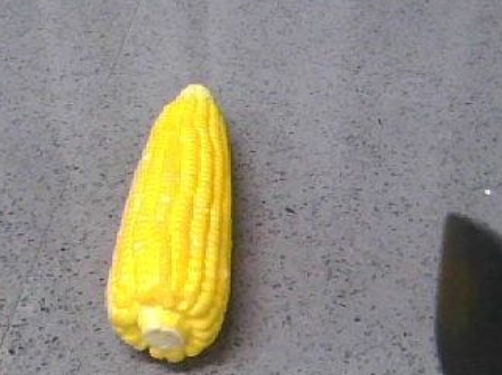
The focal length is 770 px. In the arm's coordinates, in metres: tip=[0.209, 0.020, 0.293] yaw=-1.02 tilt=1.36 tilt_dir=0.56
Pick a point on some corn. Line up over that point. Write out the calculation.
Corn: pixel (170, 273)
Where the gripper would land: below the image
Gap right in the image ~ -0.026 m
Gap up in the image ~ 0.138 m
Image right, in the arm's axes = (cos(yaw), sin(yaw)) = (cos(-1.02), sin(-1.02)) = (0.523, -0.852)
Image up, in the arm's axes = (-sin(yaw), cos(yaw)) = (0.852, 0.523)
Move = gap right * image right + gap up * image up = -0.026 * (0.523, -0.852) + 0.138 * (0.852, 0.523) = (0.104, 0.094) m
Goal = tip + move = (0.209, 0.020) + (0.104, 0.094) = (0.313, 0.114) m
Distance to move = sqrt(0.104**2 + 0.094**2) = 0.140 m
Lined up before the move (within 0.02 m)? 0.140 >= 0.02, so no
